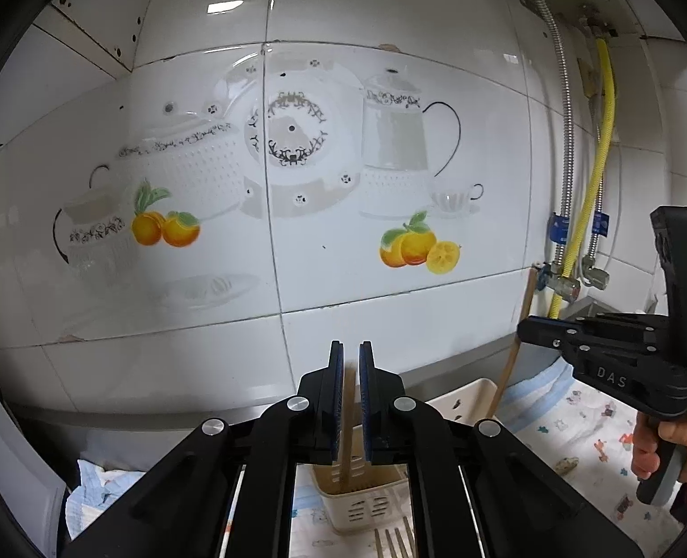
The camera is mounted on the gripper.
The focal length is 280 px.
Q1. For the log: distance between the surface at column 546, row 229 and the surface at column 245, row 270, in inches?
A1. Estimated: 16.3 in.

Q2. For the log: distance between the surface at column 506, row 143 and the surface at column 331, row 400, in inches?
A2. Estimated: 13.3 in.

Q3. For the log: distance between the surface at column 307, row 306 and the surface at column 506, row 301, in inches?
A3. Estimated: 11.2 in.

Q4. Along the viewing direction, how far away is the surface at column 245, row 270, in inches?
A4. Around 9.0 in.

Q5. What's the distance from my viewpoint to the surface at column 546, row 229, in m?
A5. Close to 0.331 m.

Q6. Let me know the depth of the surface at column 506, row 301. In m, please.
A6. Roughly 0.347 m.

